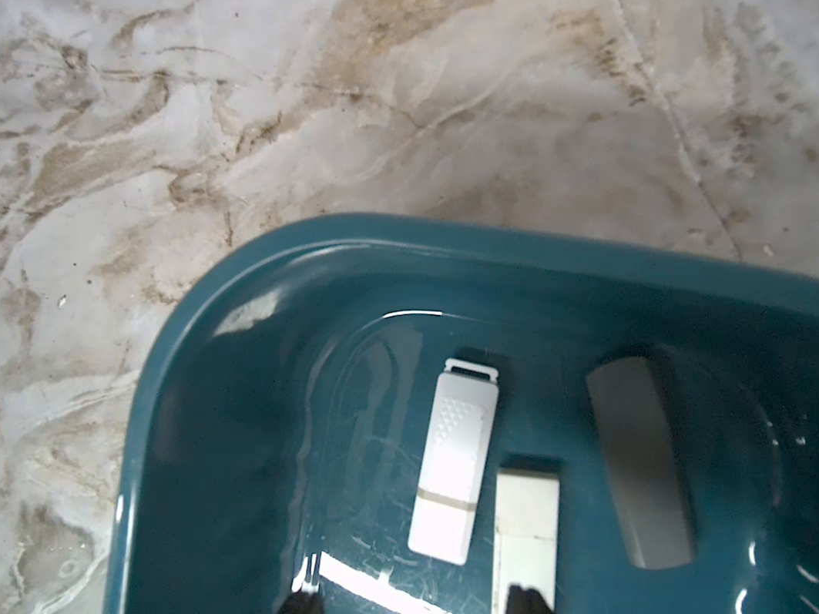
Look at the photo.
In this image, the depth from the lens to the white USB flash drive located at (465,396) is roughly 150 mm.
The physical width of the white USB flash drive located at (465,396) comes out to 18 mm.
